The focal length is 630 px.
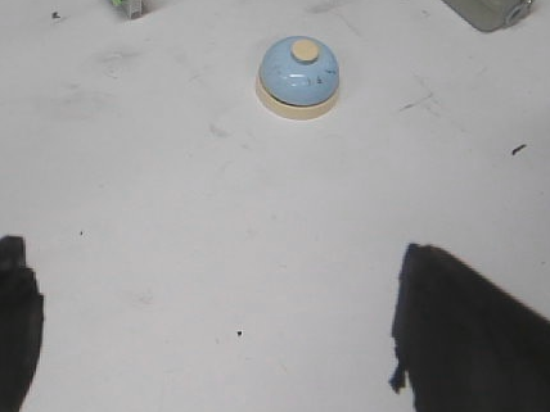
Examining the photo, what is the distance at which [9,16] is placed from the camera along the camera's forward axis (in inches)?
19.04

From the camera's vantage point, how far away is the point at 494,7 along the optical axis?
503 millimetres

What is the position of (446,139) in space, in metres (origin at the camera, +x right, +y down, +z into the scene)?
(0.124, -0.049, 0.468)

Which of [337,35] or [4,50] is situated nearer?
[4,50]

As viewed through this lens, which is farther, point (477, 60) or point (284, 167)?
point (477, 60)

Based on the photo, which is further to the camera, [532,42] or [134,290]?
[532,42]

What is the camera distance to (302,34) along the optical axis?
0.509 metres

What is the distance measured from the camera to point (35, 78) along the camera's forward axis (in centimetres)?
45.5

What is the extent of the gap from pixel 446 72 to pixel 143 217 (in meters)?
0.265

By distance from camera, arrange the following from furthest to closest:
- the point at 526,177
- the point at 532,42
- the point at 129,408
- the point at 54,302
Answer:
the point at 532,42
the point at 526,177
the point at 54,302
the point at 129,408

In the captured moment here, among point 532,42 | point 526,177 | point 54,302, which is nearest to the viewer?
point 54,302

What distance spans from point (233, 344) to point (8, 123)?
0.729 ft

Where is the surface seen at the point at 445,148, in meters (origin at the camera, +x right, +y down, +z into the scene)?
(0.122, -0.042, 0.464)

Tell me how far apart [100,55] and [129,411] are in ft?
0.868

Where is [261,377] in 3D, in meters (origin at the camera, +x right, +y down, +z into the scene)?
(-0.008, 0.095, 0.366)

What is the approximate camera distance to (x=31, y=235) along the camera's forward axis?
1.288 ft

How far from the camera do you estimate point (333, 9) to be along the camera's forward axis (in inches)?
20.72

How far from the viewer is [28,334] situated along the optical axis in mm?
102

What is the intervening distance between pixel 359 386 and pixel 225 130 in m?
0.193

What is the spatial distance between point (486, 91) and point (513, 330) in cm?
44.4

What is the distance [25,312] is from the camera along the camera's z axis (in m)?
0.100

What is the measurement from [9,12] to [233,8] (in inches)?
7.19

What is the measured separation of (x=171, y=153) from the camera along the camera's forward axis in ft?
1.430
